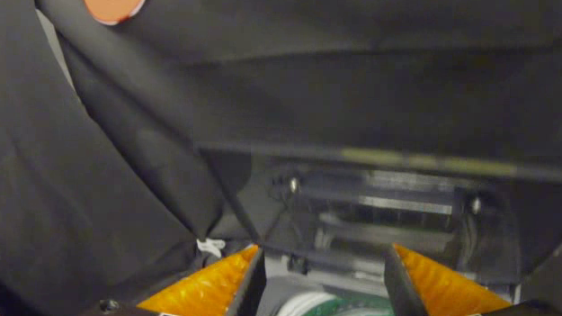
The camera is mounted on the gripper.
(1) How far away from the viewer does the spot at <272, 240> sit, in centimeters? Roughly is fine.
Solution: 35 centimeters
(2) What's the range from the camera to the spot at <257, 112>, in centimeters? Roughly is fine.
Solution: 64 centimeters
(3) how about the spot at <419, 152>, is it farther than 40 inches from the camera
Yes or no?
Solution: no
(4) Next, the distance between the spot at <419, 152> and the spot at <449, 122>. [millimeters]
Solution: 110 millimeters
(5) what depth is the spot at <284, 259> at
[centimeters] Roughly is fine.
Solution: 37 centimeters
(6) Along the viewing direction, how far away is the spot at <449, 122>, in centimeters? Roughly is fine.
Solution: 48 centimeters
